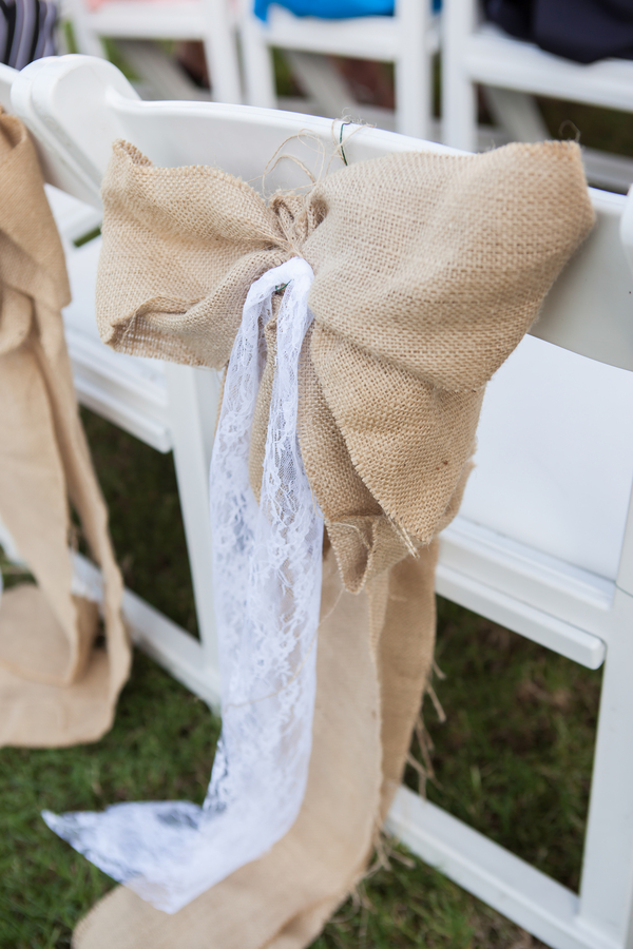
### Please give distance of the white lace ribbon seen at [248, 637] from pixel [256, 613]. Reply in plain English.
Straight-line distance, the white lace ribbon seen at [248, 637] to pixel [256, 613]: 55 mm.

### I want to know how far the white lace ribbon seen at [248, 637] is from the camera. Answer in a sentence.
The distance from the camera to the white lace ribbon seen at [248, 637] comes out to 1028 mm.

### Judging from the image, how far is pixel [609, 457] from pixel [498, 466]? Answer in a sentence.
A string stretched from pixel [609, 457] to pixel [498, 466] would measure 89 mm.

